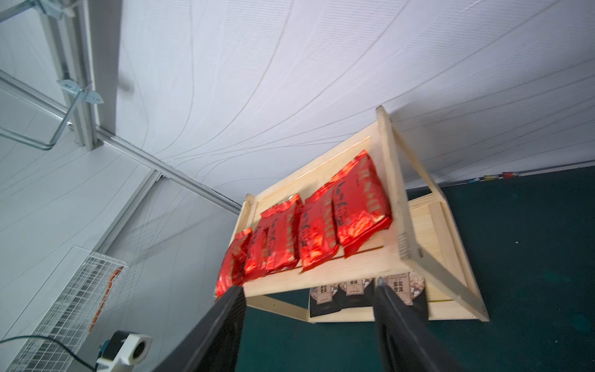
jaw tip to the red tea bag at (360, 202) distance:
11.2 centimetres
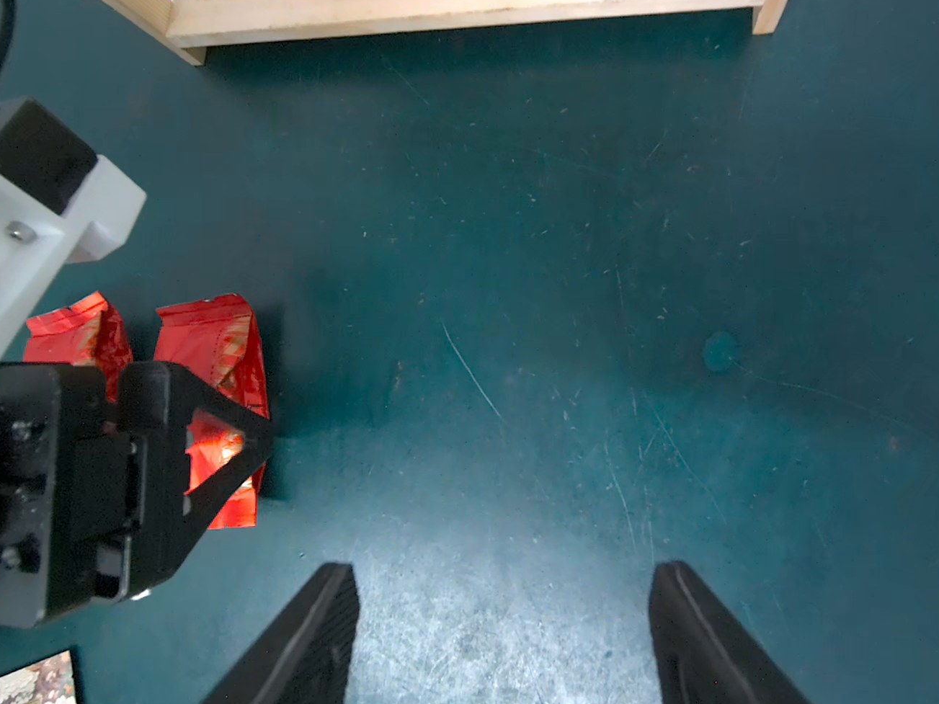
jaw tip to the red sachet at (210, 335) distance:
19.8 centimetres
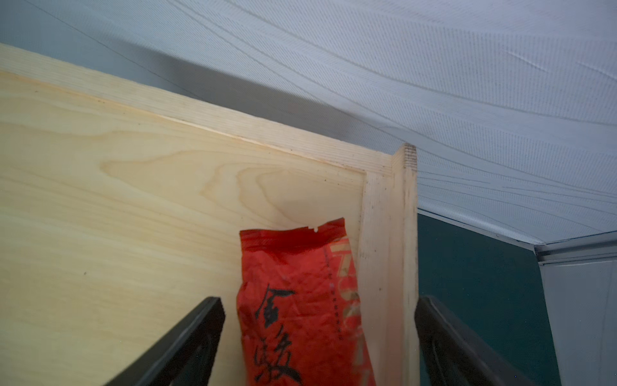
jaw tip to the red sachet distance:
1.0 centimetres
